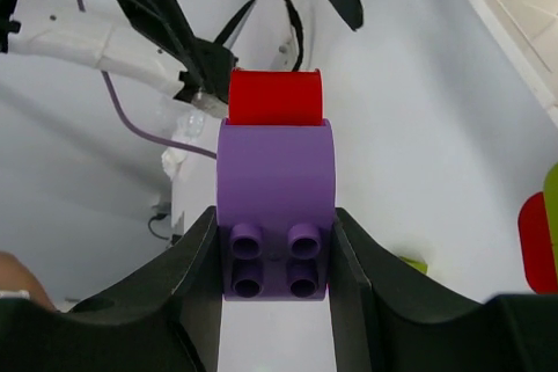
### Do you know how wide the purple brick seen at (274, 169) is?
3.1 centimetres

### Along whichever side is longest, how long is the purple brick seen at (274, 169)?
5.0 centimetres

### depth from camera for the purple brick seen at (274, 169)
12.0 centimetres

